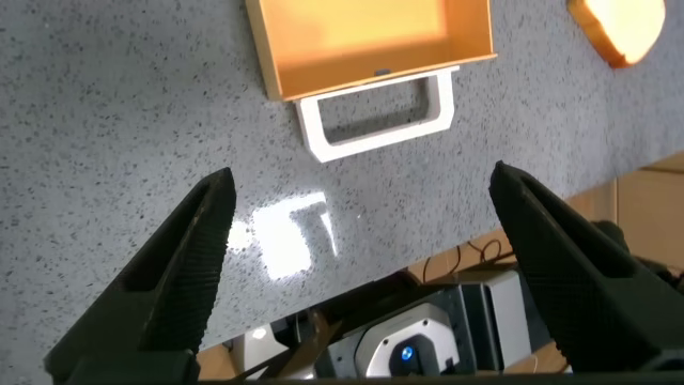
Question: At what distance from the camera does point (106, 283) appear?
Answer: 28.6cm

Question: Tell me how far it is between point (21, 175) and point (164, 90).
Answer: 11.9cm

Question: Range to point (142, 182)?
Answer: 28.1cm

